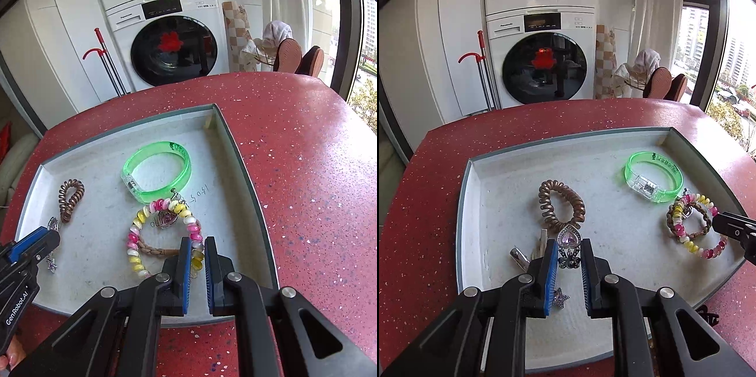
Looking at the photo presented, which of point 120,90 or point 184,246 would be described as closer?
point 184,246

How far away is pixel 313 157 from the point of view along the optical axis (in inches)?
6.68

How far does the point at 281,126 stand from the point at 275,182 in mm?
96

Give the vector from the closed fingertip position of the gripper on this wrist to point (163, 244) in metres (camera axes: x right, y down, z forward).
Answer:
(-0.028, 0.004, 0.019)

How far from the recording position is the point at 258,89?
0.270 meters

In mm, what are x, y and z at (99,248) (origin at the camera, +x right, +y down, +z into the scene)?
(-89, 58, 154)

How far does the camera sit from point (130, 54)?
2.557 ft

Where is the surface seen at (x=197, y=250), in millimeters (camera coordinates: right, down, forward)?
(6, 43, 117)

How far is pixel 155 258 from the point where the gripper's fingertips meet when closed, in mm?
40

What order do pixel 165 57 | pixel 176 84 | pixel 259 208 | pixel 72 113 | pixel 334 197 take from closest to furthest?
1. pixel 259 208
2. pixel 334 197
3. pixel 176 84
4. pixel 72 113
5. pixel 165 57

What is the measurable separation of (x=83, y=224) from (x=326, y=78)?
1.409m

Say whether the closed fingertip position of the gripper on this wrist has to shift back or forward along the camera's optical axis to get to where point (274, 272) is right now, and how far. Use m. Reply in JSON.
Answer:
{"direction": "back", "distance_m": 0.038}

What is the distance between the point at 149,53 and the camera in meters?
0.787

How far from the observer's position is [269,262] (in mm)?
96

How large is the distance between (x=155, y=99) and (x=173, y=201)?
0.822 feet

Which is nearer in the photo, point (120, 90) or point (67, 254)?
point (67, 254)

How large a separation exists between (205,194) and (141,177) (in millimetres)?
74

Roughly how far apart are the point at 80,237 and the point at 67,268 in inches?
1.62

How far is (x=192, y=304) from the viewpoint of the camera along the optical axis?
11.5 centimetres

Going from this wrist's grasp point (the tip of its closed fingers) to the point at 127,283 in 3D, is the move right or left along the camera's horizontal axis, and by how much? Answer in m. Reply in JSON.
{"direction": "left", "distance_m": 0.060}

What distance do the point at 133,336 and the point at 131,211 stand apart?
0.139 metres

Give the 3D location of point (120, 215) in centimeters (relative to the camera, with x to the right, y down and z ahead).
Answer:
(-6.9, 2.7, 17.0)

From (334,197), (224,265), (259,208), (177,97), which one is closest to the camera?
(224,265)

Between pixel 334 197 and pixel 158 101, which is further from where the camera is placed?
pixel 158 101

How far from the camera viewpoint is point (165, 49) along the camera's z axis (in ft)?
2.540

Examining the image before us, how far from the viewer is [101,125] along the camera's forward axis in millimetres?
298

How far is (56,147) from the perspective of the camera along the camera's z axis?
30.9 cm
